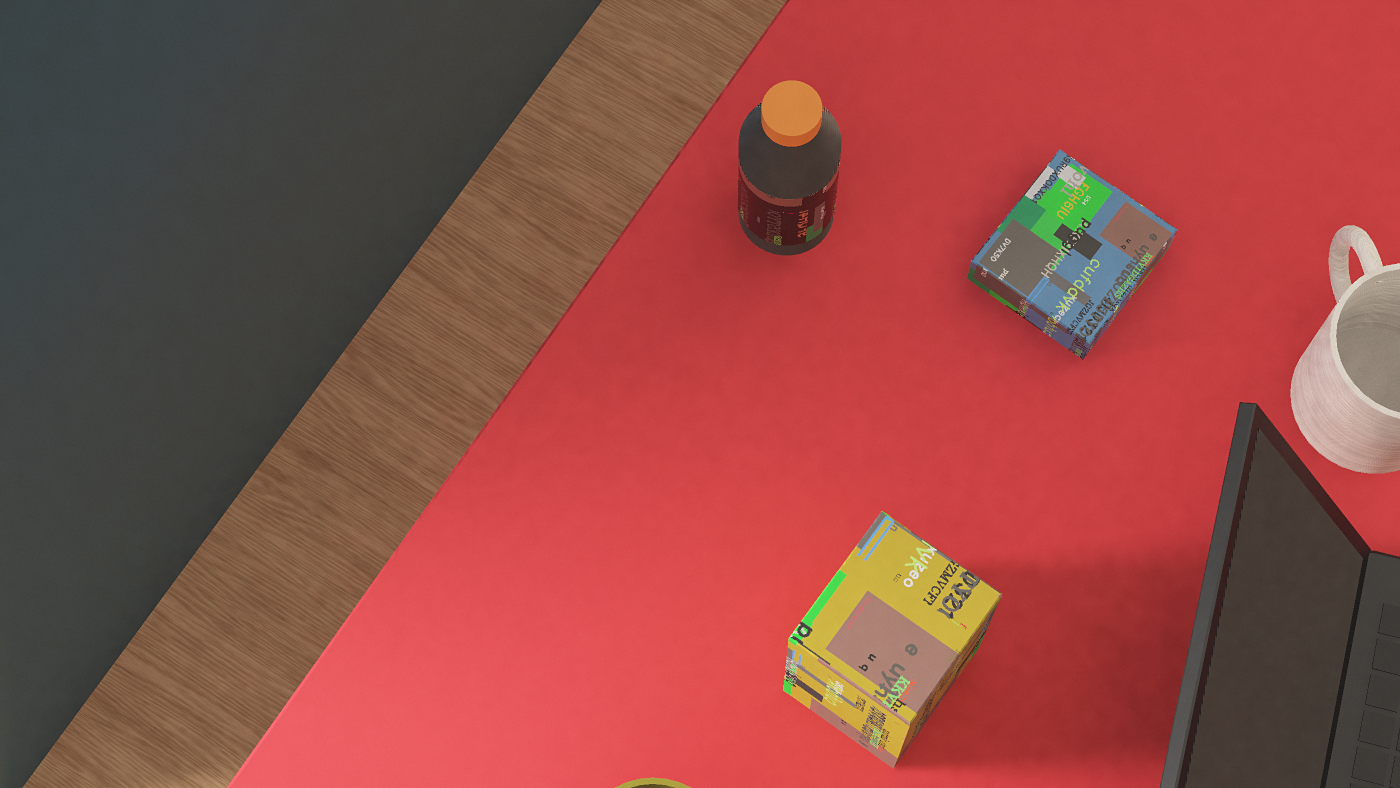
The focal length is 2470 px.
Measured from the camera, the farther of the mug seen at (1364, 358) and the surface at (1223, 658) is the mug seen at (1364, 358).
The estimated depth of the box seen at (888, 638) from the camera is 1.14 metres.
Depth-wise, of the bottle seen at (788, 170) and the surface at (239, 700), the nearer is the bottle seen at (788, 170).
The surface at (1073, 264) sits 1.30 metres from the camera.
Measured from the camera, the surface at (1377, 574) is 1.27 metres away.
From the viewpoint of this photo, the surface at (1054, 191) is 1.32 metres away.
